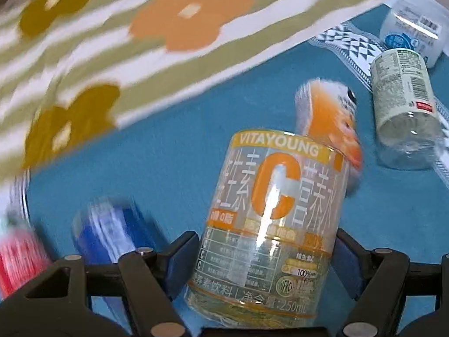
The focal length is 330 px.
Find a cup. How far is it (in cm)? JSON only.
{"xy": [271, 232], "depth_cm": 11.2}
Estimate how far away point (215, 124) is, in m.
0.319
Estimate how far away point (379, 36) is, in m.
0.382
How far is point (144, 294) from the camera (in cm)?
7.5
